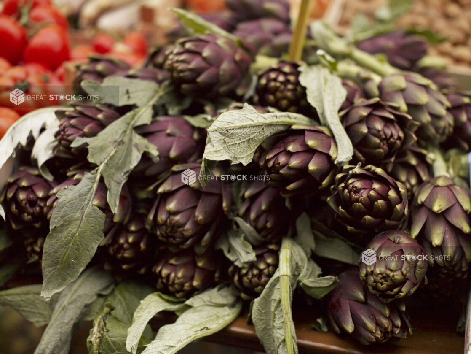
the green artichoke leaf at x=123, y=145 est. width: 8 cm.
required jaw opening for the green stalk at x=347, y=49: 2 cm.
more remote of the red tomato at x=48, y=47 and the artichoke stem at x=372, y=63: The red tomato.
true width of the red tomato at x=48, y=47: 6 cm.
